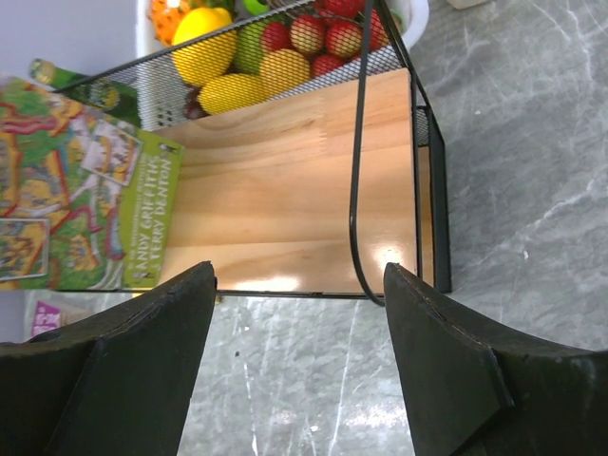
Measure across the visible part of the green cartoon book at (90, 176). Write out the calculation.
Real size: about 13.2 cm
Edge pixels: (90, 289), (91, 108)
Size in pixels = sqrt((91 - 90)^2 + (289 - 108)^2) = 181 px
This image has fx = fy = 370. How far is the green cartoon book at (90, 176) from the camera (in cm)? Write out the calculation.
Distance = focal length * real size / size in pixels = 370 * 13.2 / 181 = 27.0 cm
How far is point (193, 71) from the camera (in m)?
0.427
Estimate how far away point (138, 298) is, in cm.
10.3
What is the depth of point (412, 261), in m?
0.232
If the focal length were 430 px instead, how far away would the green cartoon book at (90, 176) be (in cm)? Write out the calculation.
Distance = focal length * real size / size in pixels = 430 * 13.2 / 181 = 31.4 cm
